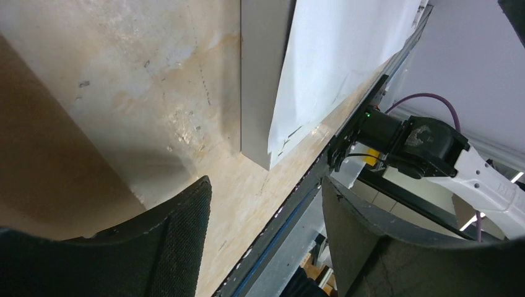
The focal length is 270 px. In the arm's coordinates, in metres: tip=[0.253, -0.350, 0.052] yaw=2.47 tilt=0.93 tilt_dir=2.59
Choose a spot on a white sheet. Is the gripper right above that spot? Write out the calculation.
White sheet: pixel (348, 33)
Where the gripper would land: (217, 154)
Error right in the image ~ 0.100 m
Error up in the image ~ 0.050 m
Image right, in the arm's axes = (cos(yaw), sin(yaw)) = (cos(2.47), sin(2.47)) = (-0.783, 0.622)
Image up, in the arm's axes = (-sin(yaw), cos(yaw)) = (-0.622, -0.783)
Move = error right * image right + error up * image up = 0.100 * (-0.783, 0.622) + 0.050 * (-0.622, -0.783) = (-0.109, 0.023) m
Target = tip + move = (0.253, -0.350) + (-0.109, 0.023) = (0.144, -0.327) m
Distance to move = sqrt((-0.109)**2 + 0.023**2) = 0.111 m
Lined up (within 0.02 m)? 0.111 >= 0.02, so no
